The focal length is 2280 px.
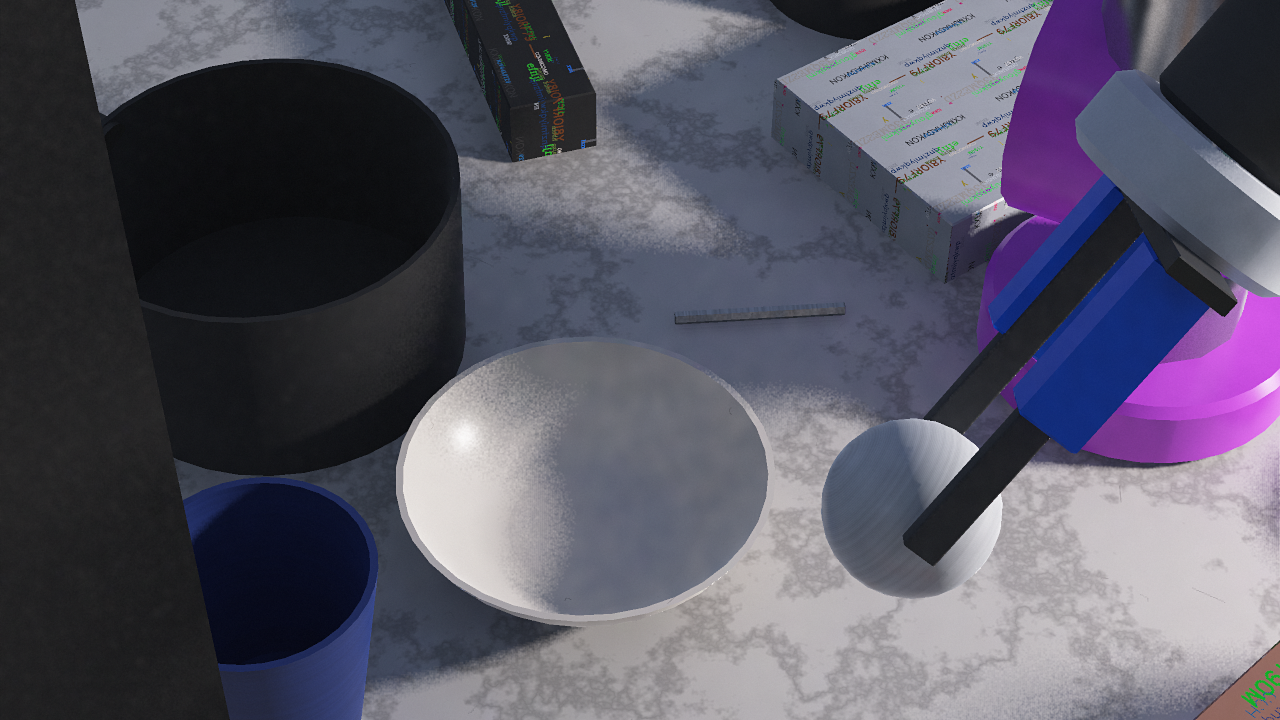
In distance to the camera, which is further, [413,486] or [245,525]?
[413,486]

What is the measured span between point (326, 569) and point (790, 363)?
255 mm

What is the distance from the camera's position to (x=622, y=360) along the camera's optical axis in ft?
3.227

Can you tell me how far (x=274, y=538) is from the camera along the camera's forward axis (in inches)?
34.42

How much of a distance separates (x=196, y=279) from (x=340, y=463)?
0.135 meters

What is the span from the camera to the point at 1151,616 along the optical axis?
928 millimetres

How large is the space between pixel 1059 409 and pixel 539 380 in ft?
1.258

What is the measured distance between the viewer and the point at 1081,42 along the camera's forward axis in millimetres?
902

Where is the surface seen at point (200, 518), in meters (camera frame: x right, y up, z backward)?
(-0.165, -0.060, -0.857)

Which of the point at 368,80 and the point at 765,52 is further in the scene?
the point at 765,52

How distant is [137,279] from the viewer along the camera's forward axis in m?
1.058

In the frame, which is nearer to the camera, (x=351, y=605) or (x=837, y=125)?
(x=351, y=605)

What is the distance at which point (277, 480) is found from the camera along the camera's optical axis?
33.81 inches

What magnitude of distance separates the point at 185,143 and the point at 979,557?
0.499 metres

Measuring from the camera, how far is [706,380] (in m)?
0.969

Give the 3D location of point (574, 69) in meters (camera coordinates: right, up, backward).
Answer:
(-0.032, 0.143, -1.120)

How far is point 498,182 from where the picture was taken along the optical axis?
1114mm
